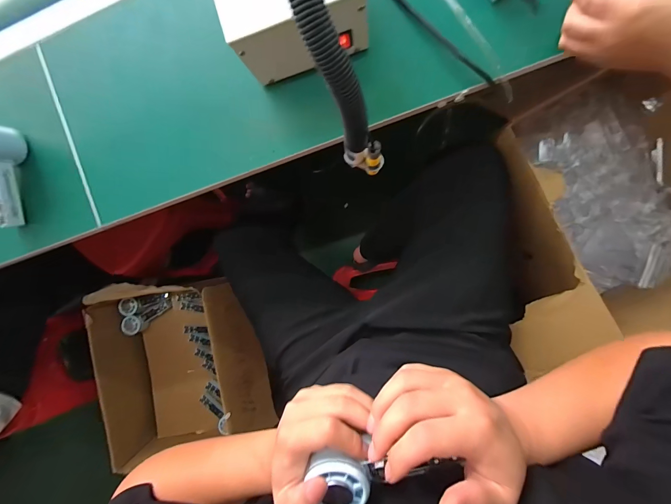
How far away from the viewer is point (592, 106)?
743 millimetres

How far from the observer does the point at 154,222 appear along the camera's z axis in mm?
792

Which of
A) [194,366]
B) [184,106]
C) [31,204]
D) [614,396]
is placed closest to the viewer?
[614,396]

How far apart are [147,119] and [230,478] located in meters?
0.630

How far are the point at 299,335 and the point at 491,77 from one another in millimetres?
508

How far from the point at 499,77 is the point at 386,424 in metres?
0.431

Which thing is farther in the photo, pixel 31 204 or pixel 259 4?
pixel 31 204

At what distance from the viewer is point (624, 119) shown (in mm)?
723

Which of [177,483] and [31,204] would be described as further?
[31,204]

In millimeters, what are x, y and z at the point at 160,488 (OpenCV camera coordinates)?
(-203, 274, 359)

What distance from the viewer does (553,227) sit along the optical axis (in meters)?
0.569

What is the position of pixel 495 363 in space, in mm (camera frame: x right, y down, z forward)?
(265, 185, 514)

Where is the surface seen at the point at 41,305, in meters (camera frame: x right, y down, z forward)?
(-0.826, 0.151, 0.872)

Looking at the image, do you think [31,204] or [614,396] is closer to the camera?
[614,396]

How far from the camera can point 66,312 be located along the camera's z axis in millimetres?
955

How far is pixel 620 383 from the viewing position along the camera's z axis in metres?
0.297

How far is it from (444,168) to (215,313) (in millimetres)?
701

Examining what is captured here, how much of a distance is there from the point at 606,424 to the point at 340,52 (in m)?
0.406

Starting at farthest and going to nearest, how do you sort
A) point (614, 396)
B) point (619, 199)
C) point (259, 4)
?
point (619, 199), point (259, 4), point (614, 396)

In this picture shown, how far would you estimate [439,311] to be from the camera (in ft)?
1.808

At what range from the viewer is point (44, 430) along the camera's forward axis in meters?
1.102

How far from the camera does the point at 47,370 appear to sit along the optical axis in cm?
96.2

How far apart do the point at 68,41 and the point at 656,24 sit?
2.387 ft
